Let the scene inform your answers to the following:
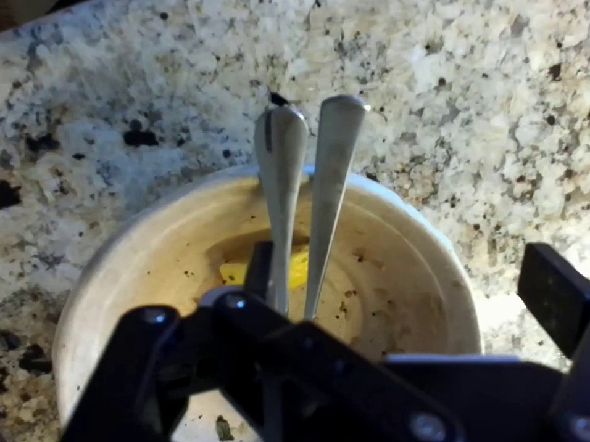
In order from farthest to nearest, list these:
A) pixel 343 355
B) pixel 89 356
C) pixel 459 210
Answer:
pixel 459 210 → pixel 89 356 → pixel 343 355

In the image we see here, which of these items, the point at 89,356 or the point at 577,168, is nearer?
the point at 89,356

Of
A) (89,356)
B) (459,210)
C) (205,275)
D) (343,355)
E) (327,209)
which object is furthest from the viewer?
(459,210)

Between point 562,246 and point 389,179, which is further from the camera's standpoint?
point 562,246

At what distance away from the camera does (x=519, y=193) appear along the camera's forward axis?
0.282 m

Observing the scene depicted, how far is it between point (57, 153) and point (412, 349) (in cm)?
22.6

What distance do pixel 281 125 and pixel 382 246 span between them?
0.305 ft

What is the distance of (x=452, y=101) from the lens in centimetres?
26.5

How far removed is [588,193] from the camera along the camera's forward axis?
287mm

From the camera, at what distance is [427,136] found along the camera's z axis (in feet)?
0.878

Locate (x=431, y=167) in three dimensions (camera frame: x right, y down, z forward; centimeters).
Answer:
(8.3, -3.2, 27.2)

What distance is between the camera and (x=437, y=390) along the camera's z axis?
0.281ft

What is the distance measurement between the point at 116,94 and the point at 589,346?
23.9cm

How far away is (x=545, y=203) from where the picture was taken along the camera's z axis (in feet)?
0.935

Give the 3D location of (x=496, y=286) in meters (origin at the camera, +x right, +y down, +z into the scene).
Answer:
(0.133, 0.043, 0.293)

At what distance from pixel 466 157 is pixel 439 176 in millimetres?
20

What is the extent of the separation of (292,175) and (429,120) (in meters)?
0.121

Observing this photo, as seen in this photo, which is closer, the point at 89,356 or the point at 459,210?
the point at 89,356

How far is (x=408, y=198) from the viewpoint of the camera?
0.274m

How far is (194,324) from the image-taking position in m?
0.114

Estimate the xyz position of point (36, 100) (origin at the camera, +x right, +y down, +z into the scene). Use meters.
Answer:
(-0.134, -0.063, 0.242)

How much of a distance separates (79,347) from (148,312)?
0.407 ft

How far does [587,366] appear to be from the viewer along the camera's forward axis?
0.270 ft
